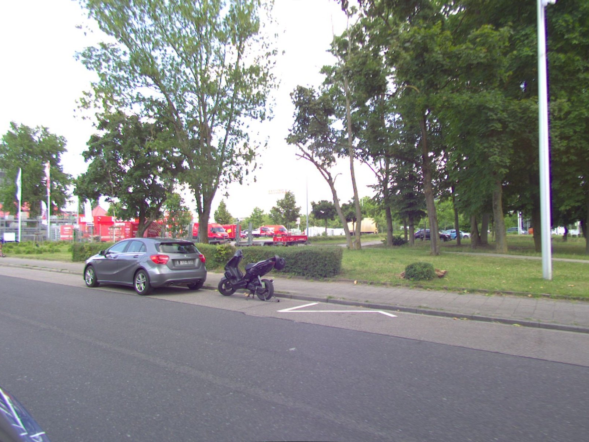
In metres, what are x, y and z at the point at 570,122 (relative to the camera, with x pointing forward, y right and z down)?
(13.88, 10.56, -3.68)

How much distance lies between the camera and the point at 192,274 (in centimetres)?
964

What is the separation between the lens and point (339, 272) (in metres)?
11.0

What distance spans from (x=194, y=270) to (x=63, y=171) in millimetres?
80285

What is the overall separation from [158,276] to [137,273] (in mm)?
739

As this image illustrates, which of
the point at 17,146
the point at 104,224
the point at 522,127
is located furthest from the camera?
the point at 17,146

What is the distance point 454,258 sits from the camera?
53.6 ft

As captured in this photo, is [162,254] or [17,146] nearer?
[162,254]

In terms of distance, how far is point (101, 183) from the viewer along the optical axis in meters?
27.2

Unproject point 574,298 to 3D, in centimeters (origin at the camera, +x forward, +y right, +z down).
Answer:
(741, 570, 154)

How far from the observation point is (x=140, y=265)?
9.14m

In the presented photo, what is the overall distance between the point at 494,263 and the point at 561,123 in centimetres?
611

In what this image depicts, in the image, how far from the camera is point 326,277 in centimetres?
1098

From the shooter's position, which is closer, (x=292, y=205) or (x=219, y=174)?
(x=219, y=174)

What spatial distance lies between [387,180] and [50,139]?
67525mm

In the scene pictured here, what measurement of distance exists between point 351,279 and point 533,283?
14.8 feet

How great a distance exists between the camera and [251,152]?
2603 centimetres

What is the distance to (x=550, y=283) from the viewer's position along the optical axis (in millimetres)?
8718

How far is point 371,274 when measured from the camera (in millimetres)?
11414

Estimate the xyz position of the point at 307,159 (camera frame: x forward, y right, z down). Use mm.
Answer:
(24322, 861, -3977)

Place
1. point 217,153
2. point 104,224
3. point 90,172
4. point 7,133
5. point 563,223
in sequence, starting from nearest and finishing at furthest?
1. point 217,153
2. point 90,172
3. point 563,223
4. point 104,224
5. point 7,133

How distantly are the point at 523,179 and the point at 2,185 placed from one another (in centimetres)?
8099

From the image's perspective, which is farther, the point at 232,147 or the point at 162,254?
the point at 232,147
